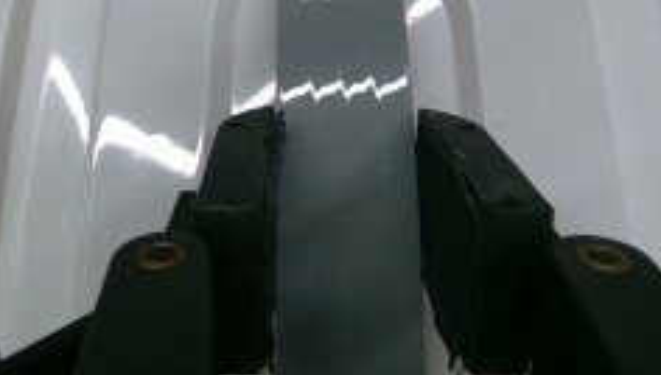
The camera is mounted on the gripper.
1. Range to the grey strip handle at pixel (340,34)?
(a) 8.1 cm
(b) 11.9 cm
(b) 11.9 cm
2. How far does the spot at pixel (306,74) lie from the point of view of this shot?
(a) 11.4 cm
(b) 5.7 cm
(a) 11.4 cm
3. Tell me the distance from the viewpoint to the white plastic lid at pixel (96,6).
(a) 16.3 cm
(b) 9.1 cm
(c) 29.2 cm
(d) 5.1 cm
(a) 16.3 cm
